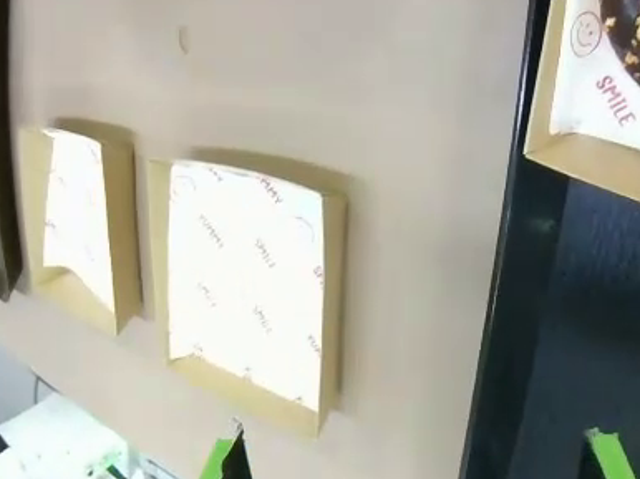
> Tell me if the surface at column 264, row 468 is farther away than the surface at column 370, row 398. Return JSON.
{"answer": true}
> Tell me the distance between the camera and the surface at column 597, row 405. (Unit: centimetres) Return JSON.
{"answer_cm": 24.2}
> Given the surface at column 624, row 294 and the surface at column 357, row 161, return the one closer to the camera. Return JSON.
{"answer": "surface at column 624, row 294"}
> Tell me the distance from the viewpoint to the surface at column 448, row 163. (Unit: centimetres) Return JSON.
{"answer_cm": 26.5}
